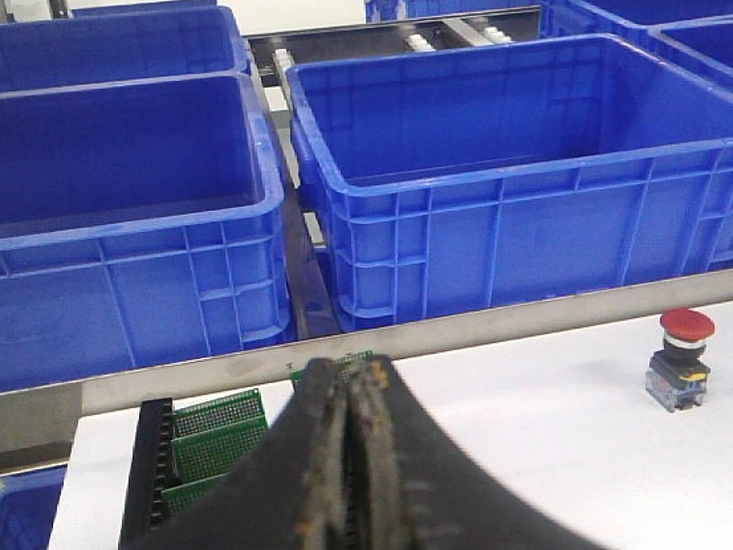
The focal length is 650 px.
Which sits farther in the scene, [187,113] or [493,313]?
[187,113]

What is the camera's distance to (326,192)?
1.876 feet

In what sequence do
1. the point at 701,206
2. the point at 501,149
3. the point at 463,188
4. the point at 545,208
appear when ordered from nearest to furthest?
the point at 463,188
the point at 545,208
the point at 701,206
the point at 501,149

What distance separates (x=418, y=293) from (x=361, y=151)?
291 mm

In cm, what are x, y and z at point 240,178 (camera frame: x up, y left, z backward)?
(12.2, 15.8, -80.8)

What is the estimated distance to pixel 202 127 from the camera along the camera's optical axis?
762 millimetres

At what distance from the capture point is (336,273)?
61.8cm

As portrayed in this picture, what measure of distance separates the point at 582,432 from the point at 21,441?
478 millimetres

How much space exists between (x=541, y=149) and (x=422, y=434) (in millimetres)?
851

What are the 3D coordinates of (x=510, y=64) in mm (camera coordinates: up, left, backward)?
(263, -180, -811)

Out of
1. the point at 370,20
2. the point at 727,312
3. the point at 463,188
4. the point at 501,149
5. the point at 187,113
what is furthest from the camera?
the point at 370,20

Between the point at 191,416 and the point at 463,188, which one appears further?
the point at 463,188

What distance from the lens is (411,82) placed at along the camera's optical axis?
31.14 inches

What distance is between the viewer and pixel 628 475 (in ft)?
1.589

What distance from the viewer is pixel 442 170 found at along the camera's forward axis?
33.90 inches

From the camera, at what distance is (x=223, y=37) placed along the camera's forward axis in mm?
993

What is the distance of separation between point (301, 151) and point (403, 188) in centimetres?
16.1

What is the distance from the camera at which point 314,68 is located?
29.68 inches

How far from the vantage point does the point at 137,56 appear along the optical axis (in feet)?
3.218

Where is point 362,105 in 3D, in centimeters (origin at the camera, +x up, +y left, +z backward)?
(20.8, 0.5, -79.2)

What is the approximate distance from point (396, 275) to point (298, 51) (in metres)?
0.935

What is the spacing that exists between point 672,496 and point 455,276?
23.9 cm

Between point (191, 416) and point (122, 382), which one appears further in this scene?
point (122, 382)
